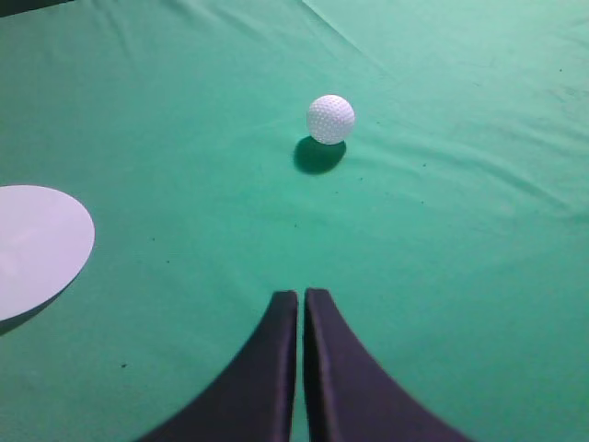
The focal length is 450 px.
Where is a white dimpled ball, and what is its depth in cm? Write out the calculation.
Position in the image: (329, 115)
Edges: (331, 95), (331, 144)
Apparent size = 144 - 95 = 49 px
Physical size ≈ 3.9 cm
Depth = focal length · physical size / apparent size = 450 · 3.9 / 49 = 35.8 cm
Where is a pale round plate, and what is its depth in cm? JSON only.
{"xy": [46, 227], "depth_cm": 32.4}
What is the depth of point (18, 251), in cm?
31.0
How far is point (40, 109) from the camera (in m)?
0.431
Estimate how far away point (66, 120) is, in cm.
41.9
